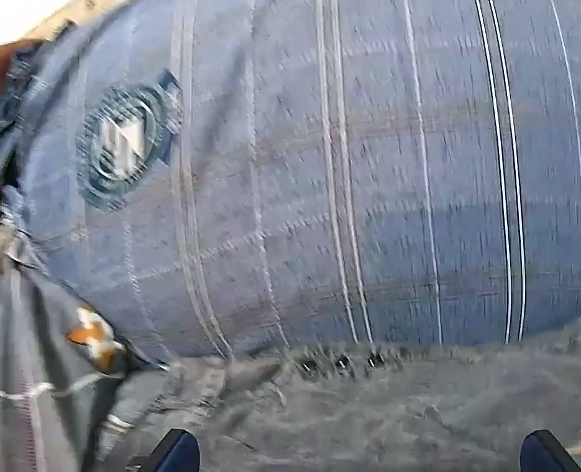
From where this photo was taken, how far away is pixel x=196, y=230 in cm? 35.6cm.
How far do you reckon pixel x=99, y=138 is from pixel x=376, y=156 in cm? 29.0cm.
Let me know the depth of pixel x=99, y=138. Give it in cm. 37.4cm.
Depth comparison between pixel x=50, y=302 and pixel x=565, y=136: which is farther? Pixel x=50, y=302.
